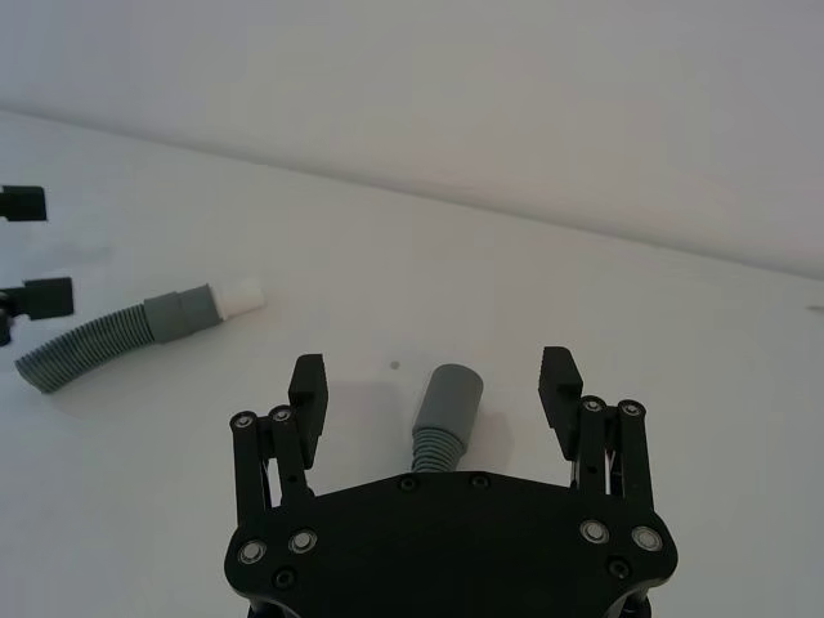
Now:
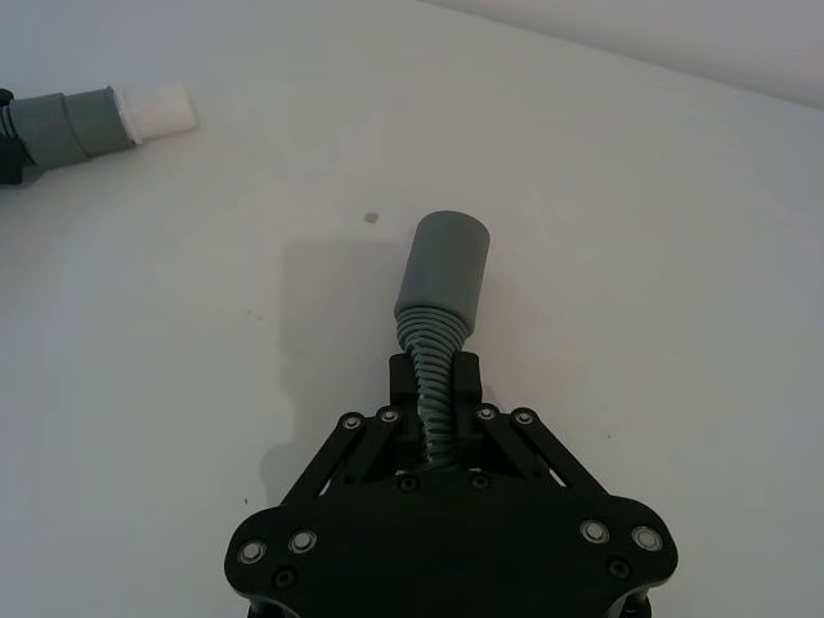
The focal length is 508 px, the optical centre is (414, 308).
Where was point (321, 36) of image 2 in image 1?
[349, 232]
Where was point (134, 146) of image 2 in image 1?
[221, 322]
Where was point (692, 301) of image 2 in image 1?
hidden
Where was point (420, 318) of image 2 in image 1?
[428, 437]
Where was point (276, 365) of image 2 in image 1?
[332, 477]
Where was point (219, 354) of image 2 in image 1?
hidden
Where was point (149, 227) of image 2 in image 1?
[236, 381]
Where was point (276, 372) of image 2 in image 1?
[333, 483]
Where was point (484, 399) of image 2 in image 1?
hidden
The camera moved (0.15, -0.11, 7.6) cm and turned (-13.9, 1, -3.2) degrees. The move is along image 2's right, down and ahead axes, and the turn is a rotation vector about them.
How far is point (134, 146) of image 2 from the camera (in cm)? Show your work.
Same point in image 1: (221, 322)
Lens distortion: small
Corrected for the turn = (221, 322) rotated by (13.9, -1, 3.2) degrees = (209, 185)
Parallax in x = 209 - 134 = 75 px
Pixels from centre = 209 - 414 = -205 px
Depth = (focal length · move right - pixels from centre · move ahead) / parallax = (508 · 0.15 - (-205) · 7.6) / 75 = (76.2 - (-1558)) / 75 = 1634.2 / 75 = 21.8 cm
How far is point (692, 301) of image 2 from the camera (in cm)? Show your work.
Same point in image 1: hidden, so can't triangulate
Depth by eye ≈ 19.0 cm
